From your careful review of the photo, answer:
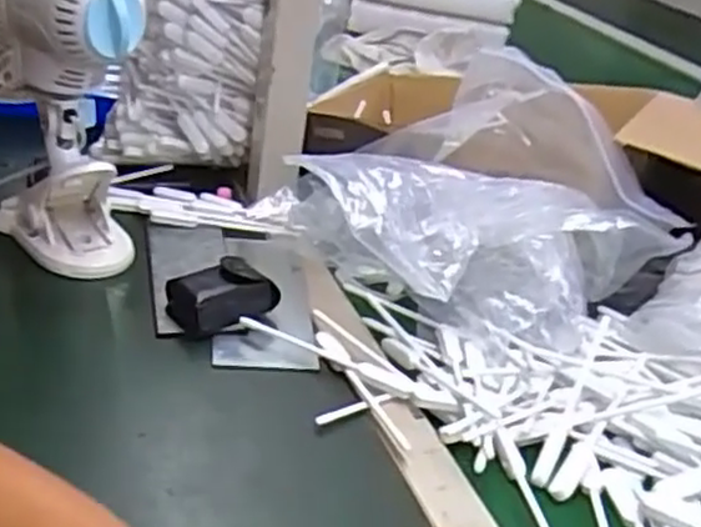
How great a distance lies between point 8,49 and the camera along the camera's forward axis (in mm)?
639

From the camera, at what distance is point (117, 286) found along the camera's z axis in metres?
0.68

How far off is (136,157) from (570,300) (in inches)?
16.95

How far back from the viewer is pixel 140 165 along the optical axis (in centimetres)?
82.7

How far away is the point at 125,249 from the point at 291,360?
193mm

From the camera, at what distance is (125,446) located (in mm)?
534

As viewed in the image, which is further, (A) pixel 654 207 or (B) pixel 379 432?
(A) pixel 654 207

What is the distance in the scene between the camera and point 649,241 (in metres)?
0.68

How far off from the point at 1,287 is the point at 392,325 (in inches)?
12.78

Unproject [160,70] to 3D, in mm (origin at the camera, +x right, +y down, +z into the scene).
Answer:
(-175, -175, 766)

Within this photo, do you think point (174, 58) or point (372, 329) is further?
point (174, 58)

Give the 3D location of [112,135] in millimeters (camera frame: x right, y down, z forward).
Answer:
(-233, -125, 812)

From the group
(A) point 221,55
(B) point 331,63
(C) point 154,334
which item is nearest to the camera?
(C) point 154,334

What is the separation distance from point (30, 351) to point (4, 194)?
18.3 cm

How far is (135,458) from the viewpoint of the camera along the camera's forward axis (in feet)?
1.72

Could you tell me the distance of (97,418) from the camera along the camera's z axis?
563mm

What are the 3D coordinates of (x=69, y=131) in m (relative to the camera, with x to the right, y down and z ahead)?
(-0.232, -0.108, 0.680)

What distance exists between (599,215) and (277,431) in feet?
0.98

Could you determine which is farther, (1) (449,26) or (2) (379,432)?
(1) (449,26)

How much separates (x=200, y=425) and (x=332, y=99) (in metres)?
0.45

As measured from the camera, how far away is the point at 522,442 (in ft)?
1.92

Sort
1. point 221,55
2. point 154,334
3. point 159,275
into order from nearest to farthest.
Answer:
point 154,334
point 159,275
point 221,55

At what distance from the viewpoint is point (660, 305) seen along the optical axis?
0.66m
